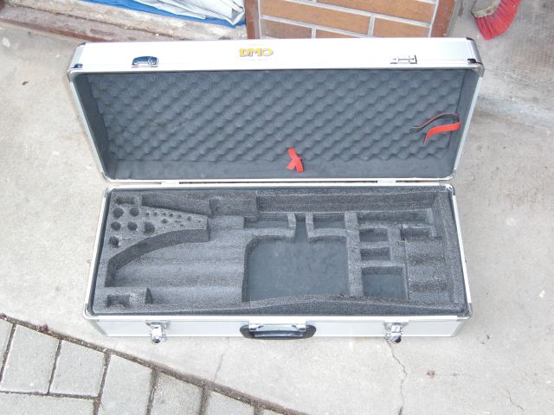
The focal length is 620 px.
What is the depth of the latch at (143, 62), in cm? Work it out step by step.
Edges: (132, 61), (158, 61)
Physical size: about 4.5 cm
Size in pixels = 158 - 132 = 26 px
Distance = focal length * physical size / size in pixels = 620 * 4.5 / 26 = 107.3 cm
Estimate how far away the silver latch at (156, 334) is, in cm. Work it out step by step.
Edges: (156, 321), (156, 343)
Physical size: about 4.2 cm
Size in pixels = 343 - 321 = 22 px
Distance = focal length * physical size / size in pixels = 620 * 4.2 / 22 = 118.4 cm
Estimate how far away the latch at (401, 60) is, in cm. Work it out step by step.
Edges: (390, 59), (417, 59)
Physical size: about 4.5 cm
Size in pixels = 417 - 390 = 27 px
Distance = focal length * physical size / size in pixels = 620 * 4.5 / 27 = 103.3 cm
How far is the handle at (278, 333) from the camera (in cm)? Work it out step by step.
Edges: (240, 332), (315, 332)
Physical size: about 14.2 cm
Size in pixels = 315 - 240 = 75 px
Distance = focal length * physical size / size in pixels = 620 * 14.2 / 75 = 117.4 cm
